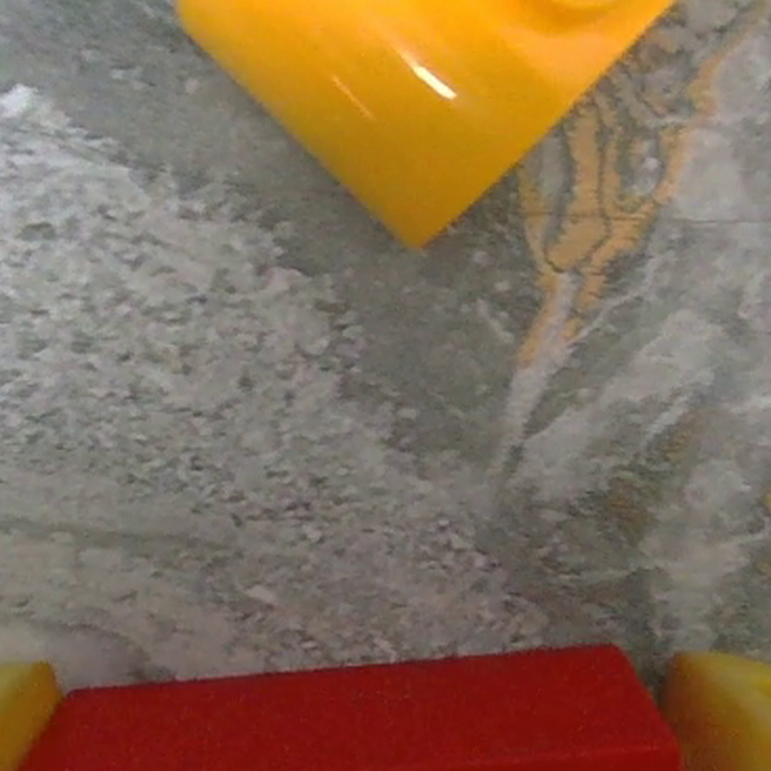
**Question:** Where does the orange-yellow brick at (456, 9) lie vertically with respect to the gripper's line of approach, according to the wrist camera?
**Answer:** 7.1 centimetres up

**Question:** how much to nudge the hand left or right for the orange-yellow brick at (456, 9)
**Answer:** 0.7 centimetres to the right

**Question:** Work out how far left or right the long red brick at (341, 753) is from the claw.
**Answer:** 0.2 centimetres to the left

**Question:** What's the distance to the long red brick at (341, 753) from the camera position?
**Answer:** Approx. 7.8 centimetres

